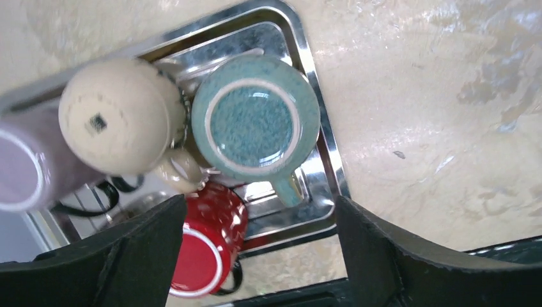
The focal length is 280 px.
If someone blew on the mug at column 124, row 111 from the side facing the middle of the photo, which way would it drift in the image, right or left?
Left
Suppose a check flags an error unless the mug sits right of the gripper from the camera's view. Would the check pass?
No
